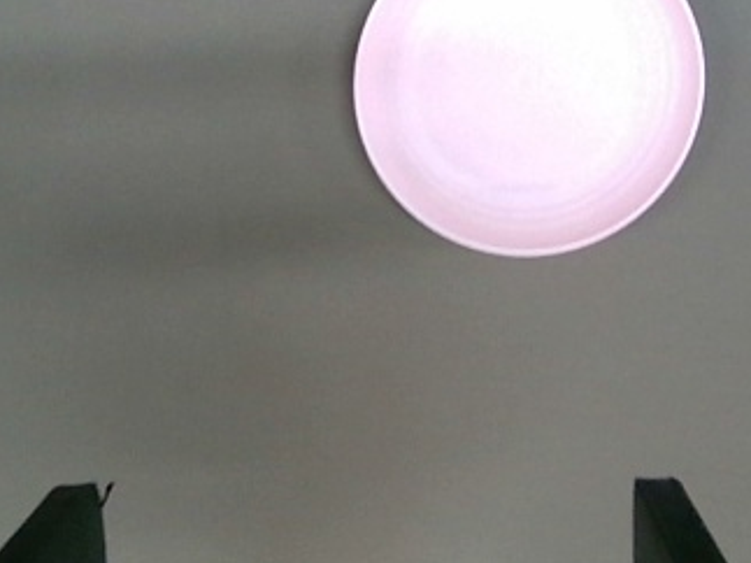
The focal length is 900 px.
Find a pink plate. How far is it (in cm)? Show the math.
Location: (528, 80)
Edge pixels: (354, 82), (705, 82)
Apparent size = 705 - 354 = 351 px
Real size ~ 20.0 cm
Distance = focal length * real size / apparent size = 900 * 20.0 / 351 = 51.3 cm
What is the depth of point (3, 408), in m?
0.587
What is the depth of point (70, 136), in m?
0.544
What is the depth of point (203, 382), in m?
0.581
